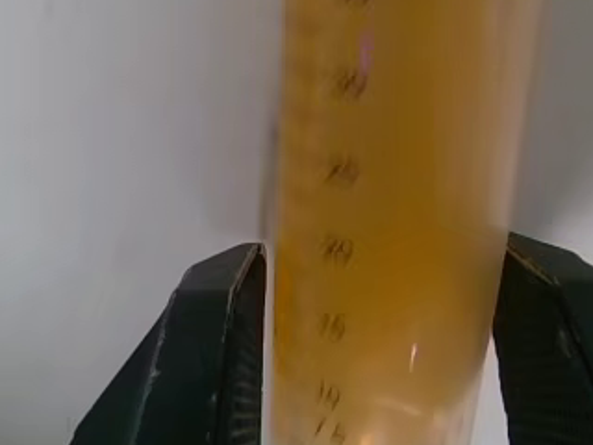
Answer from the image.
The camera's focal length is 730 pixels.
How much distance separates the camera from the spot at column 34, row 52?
10.0 cm
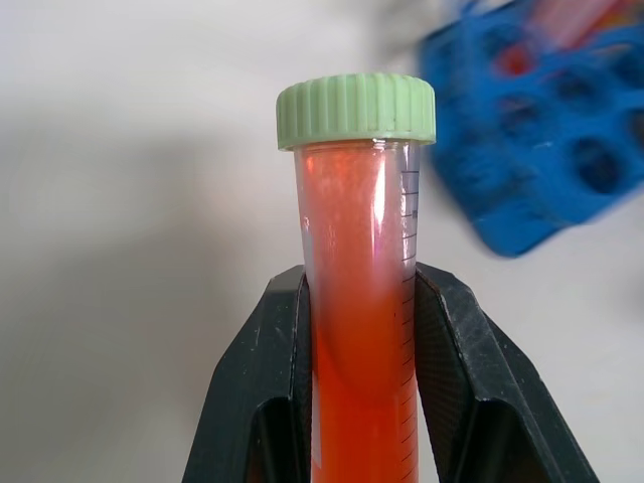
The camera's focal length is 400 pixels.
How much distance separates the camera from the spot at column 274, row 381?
6.0 cm
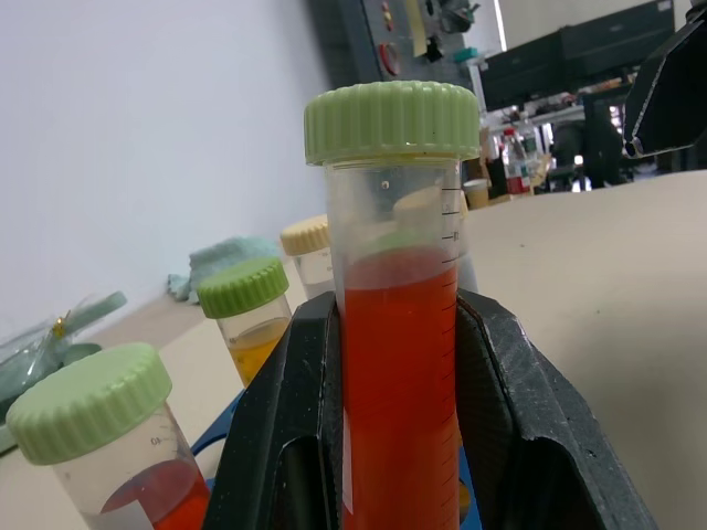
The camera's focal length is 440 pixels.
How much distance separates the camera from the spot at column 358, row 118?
7.1 cm
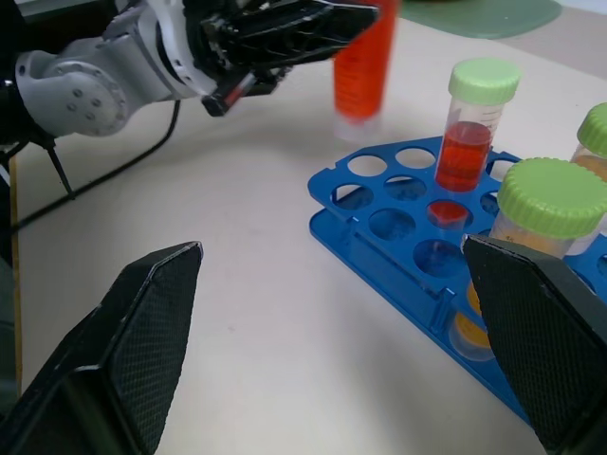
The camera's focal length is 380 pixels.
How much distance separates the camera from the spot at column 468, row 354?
20.9 cm
